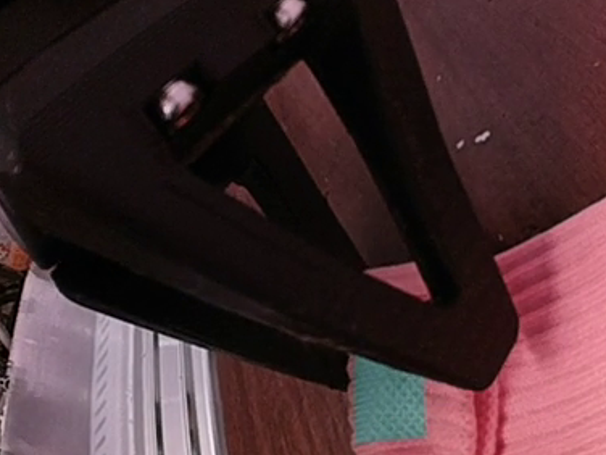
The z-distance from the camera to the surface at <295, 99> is 22.6 centimetres.
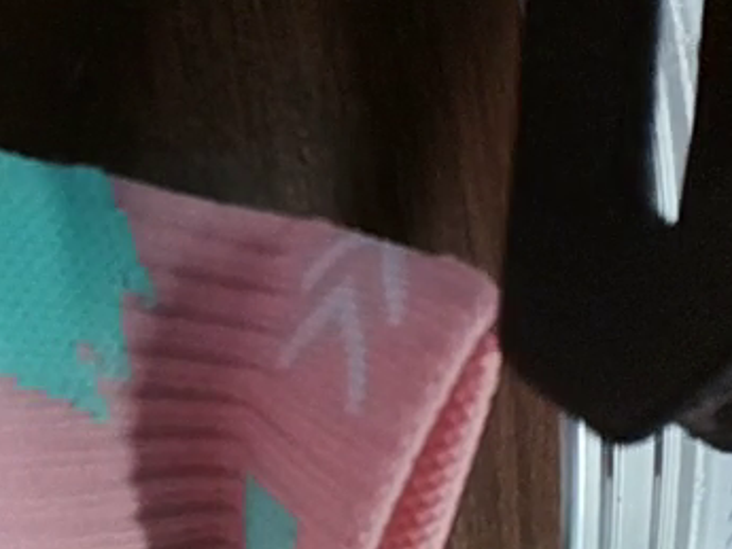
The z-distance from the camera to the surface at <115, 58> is 7.7 centimetres.
